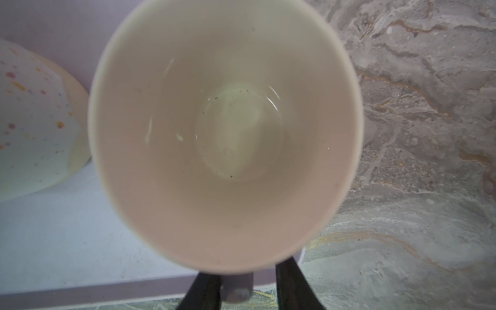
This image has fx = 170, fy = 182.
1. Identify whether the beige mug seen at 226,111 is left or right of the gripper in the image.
left
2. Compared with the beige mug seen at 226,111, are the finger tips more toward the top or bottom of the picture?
bottom
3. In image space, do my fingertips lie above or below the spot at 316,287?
above
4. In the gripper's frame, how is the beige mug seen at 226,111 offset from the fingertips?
left 1.8 centimetres, then up 5.4 centimetres, then forward 7.0 centimetres
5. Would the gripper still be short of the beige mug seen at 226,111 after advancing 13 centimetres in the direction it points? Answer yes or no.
no
